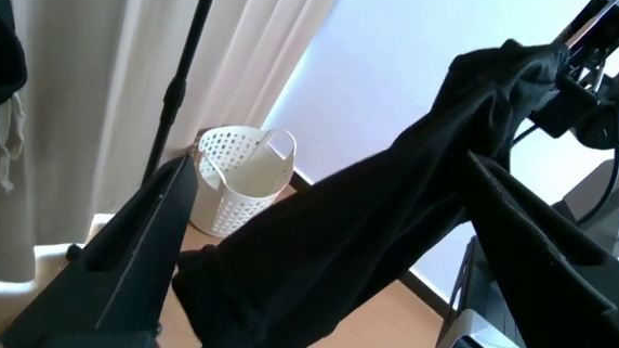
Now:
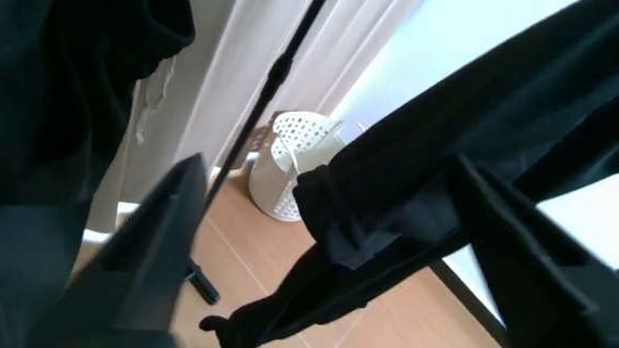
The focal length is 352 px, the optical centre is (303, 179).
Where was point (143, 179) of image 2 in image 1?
[60, 218]
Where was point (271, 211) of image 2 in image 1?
[210, 231]
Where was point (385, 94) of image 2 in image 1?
[311, 99]
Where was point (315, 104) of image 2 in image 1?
[244, 115]
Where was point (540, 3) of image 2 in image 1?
[435, 3]
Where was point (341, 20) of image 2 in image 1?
[250, 33]
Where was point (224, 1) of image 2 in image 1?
[108, 30]
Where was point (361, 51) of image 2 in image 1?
[280, 60]
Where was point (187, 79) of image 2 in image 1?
[86, 111]
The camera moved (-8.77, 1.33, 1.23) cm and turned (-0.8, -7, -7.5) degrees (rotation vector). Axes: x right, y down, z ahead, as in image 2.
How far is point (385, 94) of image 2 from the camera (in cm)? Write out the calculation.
In image 1: (311, 99)
Lens distortion: small
With the camera's turn undone = (311, 99) rotated by (0.8, 7, 7.5) degrees = (365, 97)
Parallax in x = 365 - 385 = -20 px
Pixels from centre = 365 - 303 = 62 px
Depth = (focal length · move right - pixels from centre · move ahead) / parallax = (352 · (-8.77) - 62 · 1.23) / (-20) = (-3087.04 - 76.26) / (-20) = -3163.3 / (-20) = 158.2 cm
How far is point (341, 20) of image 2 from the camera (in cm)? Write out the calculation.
In image 1: (250, 33)
Lens distortion: small
With the camera's turn undone = (250, 33) rotated by (0.8, 7, 7.5) degrees = (313, 25)
Parallax in x = 313 - 341 = -28 px
Pixels from centre = 313 - 303 = 10 px
Depth = (focal length · move right - pixels from centre · move ahead) / parallax = (352 · (-8.77) - 10 · 1.23) / (-28) = (-3087.04 - 12.3) / (-28) = -3099.34 / (-28) = 110.7 cm
